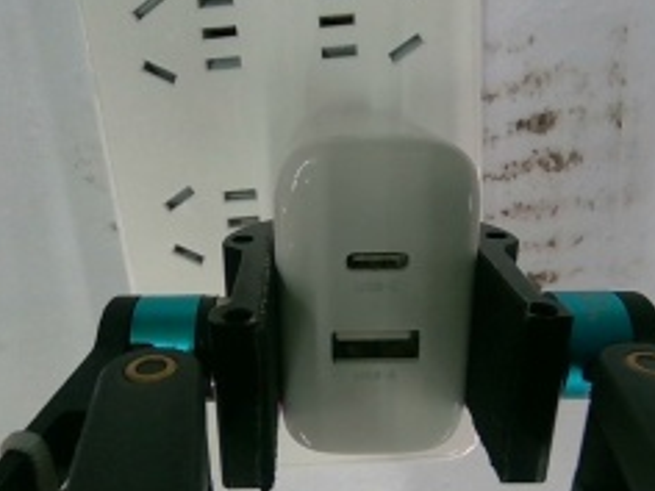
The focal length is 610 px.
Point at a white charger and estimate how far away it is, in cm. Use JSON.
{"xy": [376, 223], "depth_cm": 9.3}
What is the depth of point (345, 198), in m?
0.092
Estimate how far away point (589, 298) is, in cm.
9.1
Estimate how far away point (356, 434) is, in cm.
10.6
